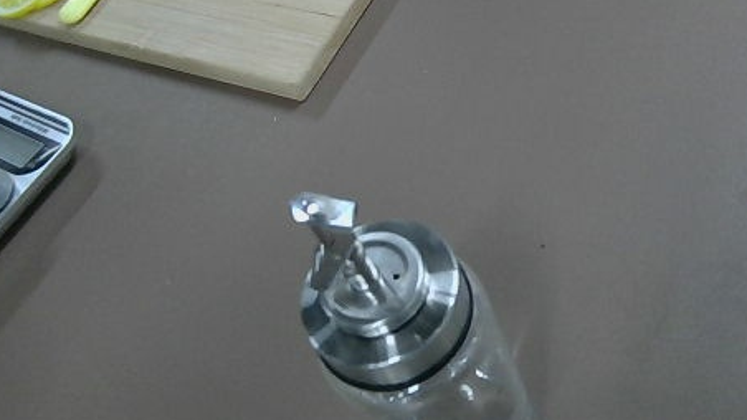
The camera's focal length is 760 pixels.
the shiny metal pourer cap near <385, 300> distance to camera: 0.222 m
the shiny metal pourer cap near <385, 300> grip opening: 0.050 m
